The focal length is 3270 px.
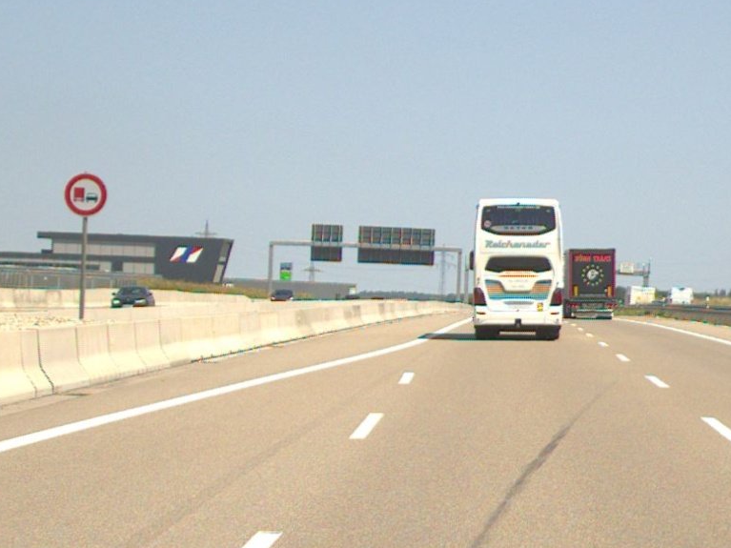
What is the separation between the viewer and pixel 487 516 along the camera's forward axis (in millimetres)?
21016

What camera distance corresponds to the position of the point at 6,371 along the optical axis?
37.8 meters

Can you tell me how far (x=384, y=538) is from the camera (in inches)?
757

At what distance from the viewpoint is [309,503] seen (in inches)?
867

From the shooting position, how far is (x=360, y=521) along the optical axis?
20228 millimetres

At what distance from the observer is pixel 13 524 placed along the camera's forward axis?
19669mm

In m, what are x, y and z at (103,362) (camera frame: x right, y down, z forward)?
(-3.64, 1.23, 45.75)

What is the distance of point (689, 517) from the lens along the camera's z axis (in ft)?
68.3

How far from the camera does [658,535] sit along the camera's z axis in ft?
63.9

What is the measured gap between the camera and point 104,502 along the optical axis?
21.9m

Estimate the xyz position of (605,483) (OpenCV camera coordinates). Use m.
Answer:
(1.80, 1.56, 24.38)

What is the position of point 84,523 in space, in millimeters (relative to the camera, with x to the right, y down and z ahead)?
(-1695, 1499, 19818)
